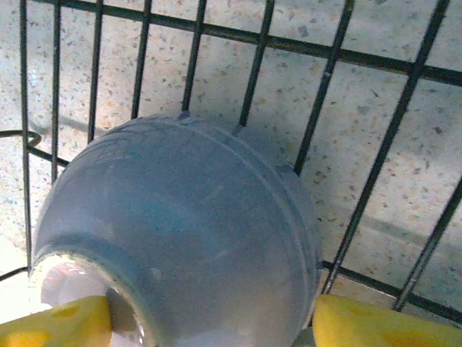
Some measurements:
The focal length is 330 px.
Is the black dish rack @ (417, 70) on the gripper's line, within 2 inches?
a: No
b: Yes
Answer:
a
